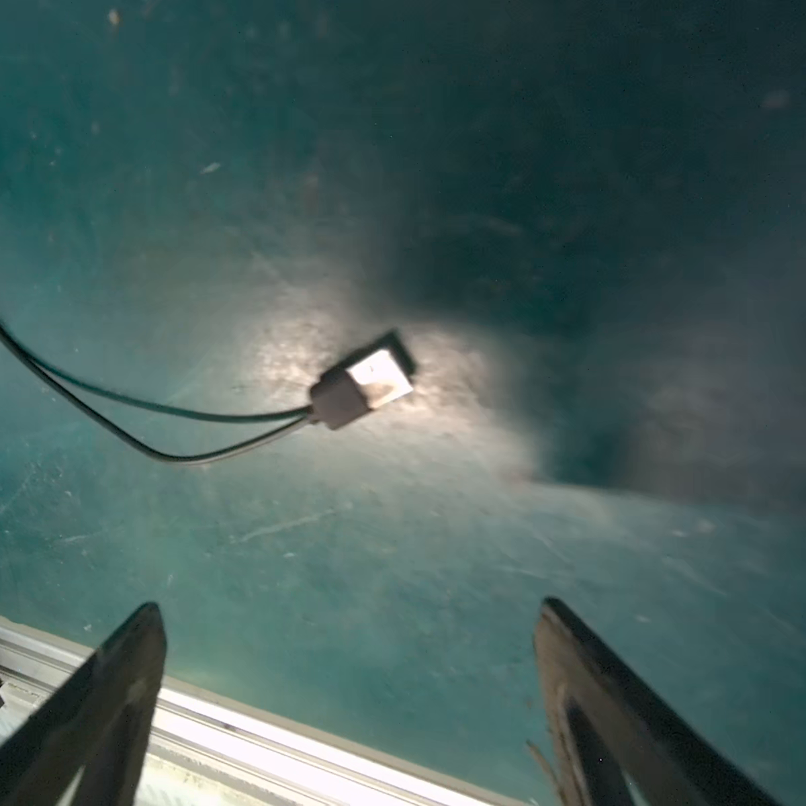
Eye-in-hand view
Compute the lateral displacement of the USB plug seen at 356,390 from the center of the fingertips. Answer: right 0.4 centimetres
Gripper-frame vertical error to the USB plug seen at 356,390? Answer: up 3.3 centimetres
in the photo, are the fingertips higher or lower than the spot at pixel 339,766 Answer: higher
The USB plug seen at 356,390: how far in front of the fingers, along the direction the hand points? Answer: approx. 4.3 centimetres
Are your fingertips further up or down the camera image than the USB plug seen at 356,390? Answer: down
